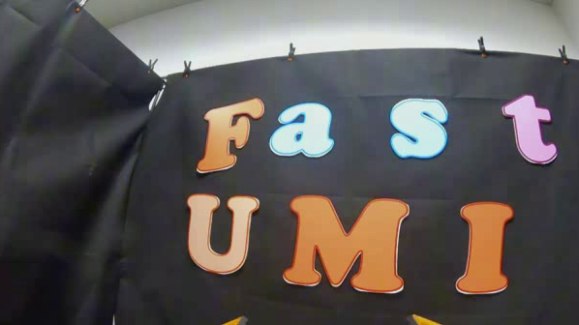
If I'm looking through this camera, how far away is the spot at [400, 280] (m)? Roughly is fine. about 0.74 metres
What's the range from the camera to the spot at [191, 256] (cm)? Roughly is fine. about 101 centimetres
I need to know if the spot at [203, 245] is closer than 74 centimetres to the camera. no
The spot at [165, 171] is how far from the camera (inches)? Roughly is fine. about 48 inches
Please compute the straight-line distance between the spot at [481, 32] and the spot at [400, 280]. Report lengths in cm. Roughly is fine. about 191 centimetres
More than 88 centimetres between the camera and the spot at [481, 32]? yes
